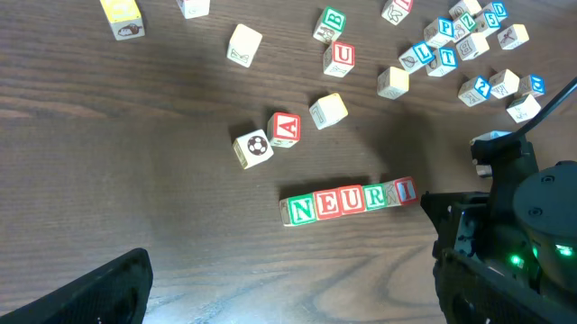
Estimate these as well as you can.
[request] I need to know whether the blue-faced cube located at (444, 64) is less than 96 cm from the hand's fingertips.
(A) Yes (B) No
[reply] (A)
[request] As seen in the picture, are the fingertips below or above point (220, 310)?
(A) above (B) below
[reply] (A)
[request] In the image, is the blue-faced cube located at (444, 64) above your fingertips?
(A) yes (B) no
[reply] (A)
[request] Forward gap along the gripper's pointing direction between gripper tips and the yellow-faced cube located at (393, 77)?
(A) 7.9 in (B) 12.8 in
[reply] (B)
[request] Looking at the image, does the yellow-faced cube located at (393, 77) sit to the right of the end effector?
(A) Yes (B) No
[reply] (A)
